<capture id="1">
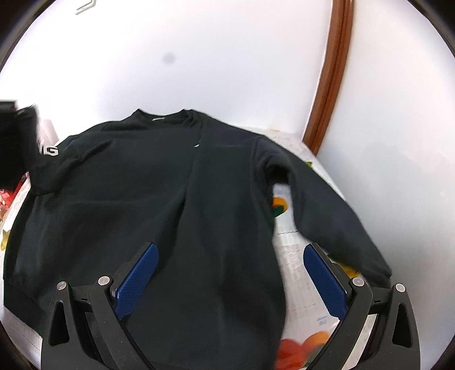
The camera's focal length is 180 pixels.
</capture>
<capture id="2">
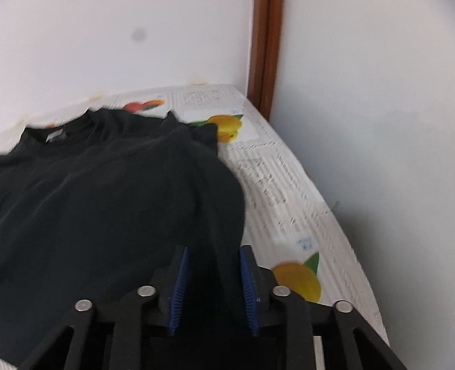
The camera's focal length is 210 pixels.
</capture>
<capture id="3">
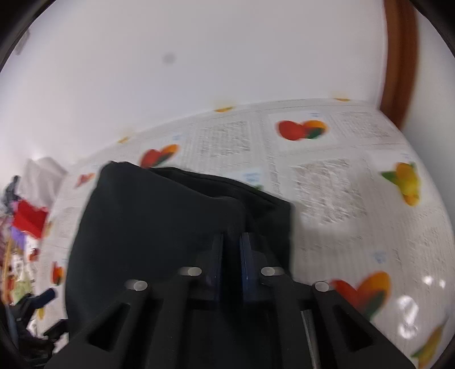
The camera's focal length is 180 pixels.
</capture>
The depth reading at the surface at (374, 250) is 132mm.
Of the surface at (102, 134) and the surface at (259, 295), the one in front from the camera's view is the surface at (259, 295).
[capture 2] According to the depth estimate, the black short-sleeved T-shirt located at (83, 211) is 144mm from the camera.
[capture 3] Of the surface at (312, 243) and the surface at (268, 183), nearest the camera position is the surface at (312, 243).
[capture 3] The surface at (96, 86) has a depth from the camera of 221mm.
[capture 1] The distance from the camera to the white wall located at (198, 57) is 406mm.
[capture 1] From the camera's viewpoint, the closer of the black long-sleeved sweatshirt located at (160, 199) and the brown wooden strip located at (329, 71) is the black long-sleeved sweatshirt.
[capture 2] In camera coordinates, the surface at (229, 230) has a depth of 151mm.
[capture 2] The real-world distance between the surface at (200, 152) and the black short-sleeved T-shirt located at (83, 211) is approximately 118mm.
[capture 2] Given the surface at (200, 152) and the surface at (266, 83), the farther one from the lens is the surface at (266, 83).
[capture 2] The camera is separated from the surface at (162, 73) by 405mm.
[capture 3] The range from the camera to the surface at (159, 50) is 196mm.
